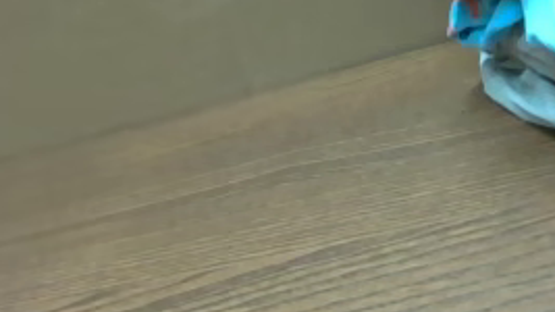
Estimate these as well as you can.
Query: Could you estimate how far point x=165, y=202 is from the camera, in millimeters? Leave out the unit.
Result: 531
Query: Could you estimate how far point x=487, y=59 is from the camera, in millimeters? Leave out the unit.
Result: 501
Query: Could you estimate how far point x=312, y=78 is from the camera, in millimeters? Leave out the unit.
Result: 638
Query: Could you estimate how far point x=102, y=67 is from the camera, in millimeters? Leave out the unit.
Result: 647
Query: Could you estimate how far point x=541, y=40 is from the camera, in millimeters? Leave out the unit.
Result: 364
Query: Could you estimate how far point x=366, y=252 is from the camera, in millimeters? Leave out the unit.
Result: 402
